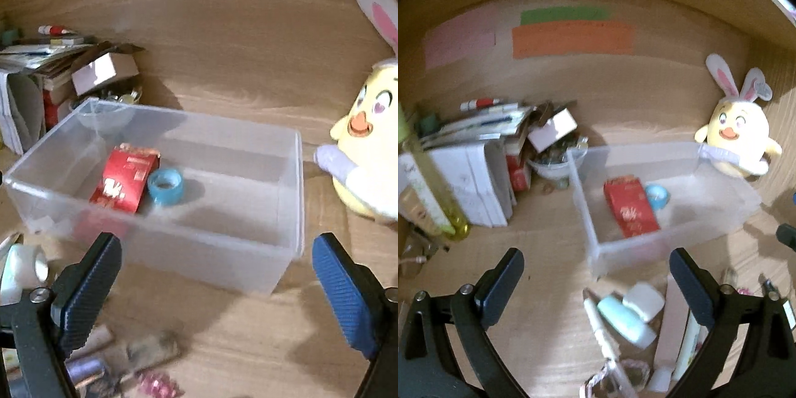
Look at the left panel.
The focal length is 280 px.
Q: Does the blue tape roll at column 166, row 186 have a width larger than 80 mm?
A: No
Q: The blue tape roll at column 166, row 186 is how far from the camera? A rough figure will do.
A: 311 mm
